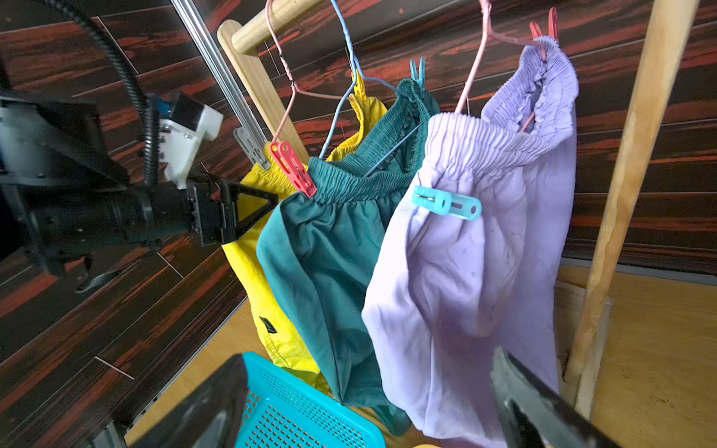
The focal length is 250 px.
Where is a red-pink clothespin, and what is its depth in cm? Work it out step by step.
Location: (285, 156)
Endpoints: (275, 142), (311, 197)
Span in the image = sqrt((311 - 275)^2 + (197 - 142)^2) = 66 px
Actual span: about 6.1 cm
Depth = focal length * actual span / span in the image = 250 * 6.1 / 66 = 23.1 cm
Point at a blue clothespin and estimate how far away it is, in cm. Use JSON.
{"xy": [444, 202], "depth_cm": 14.8}
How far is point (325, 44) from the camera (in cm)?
53.9
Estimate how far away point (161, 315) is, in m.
0.699
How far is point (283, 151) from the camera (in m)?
0.228
